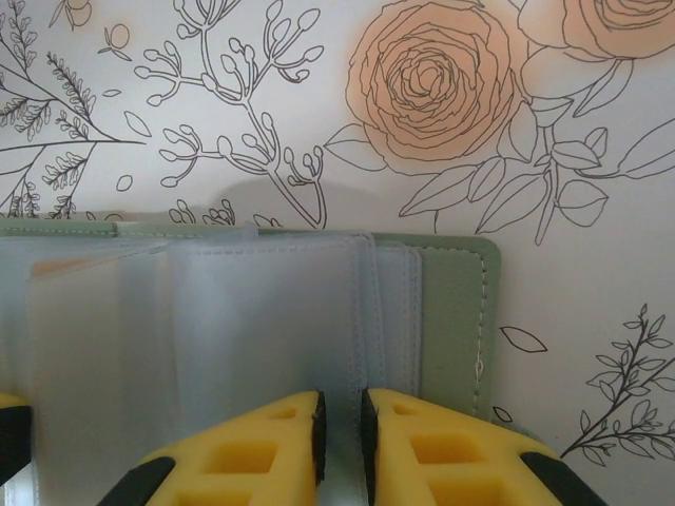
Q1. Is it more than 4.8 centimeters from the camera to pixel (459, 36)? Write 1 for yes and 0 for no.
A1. 1

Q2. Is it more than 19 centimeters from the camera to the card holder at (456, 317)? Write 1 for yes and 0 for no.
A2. 0

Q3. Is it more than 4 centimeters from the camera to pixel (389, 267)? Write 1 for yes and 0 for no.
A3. 1

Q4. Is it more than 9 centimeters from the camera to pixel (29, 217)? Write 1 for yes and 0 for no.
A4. 1

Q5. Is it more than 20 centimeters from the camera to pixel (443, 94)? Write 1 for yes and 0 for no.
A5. 0

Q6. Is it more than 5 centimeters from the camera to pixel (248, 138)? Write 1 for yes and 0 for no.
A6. 1

